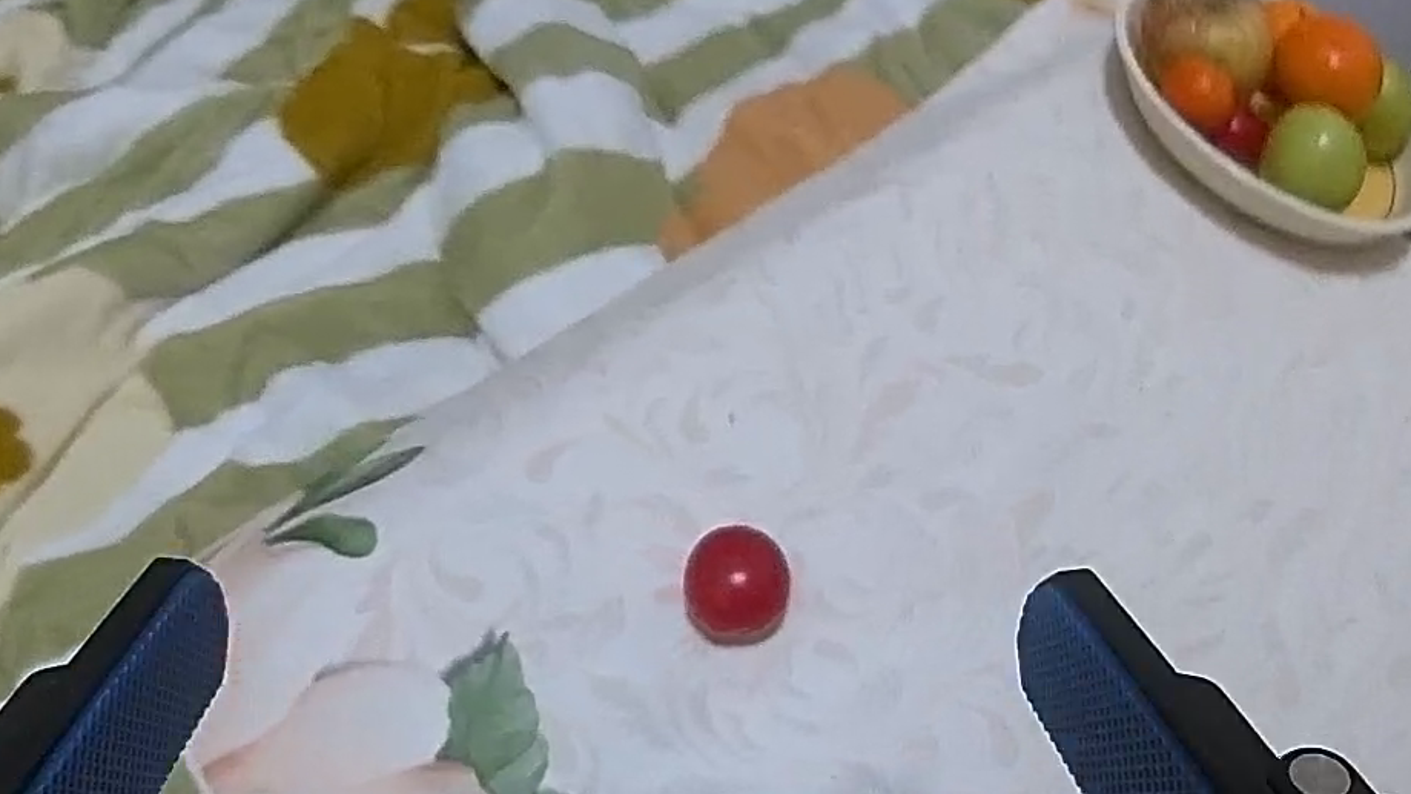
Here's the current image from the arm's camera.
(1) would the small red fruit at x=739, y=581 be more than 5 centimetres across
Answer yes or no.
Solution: no
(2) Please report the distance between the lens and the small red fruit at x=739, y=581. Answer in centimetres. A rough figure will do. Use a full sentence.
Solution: Relative to the camera, the small red fruit at x=739, y=581 sits at a depth of 26 centimetres.
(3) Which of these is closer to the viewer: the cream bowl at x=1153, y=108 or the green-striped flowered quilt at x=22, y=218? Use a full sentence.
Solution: From the camera's viewpoint, the closer of the cream bowl at x=1153, y=108 and the green-striped flowered quilt at x=22, y=218 is the cream bowl.
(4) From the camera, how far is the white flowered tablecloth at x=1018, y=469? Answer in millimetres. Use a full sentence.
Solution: The z-distance from the camera to the white flowered tablecloth at x=1018, y=469 is 300 millimetres.
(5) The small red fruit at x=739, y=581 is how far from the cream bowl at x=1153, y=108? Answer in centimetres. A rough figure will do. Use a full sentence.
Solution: The small red fruit at x=739, y=581 lies at a distance from the cream bowl at x=1153, y=108 of about 29 centimetres.
